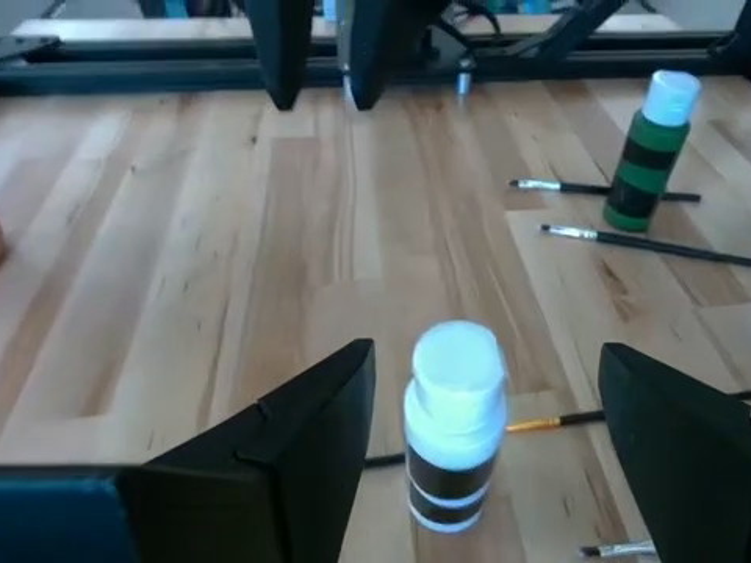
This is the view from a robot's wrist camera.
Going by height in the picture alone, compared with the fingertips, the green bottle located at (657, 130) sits higher.
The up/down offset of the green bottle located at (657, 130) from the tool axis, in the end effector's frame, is 0.040 m up.
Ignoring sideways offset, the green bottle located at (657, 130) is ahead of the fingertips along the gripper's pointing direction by 0.210 m.
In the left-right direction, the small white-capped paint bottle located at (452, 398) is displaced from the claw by 0.008 m left.
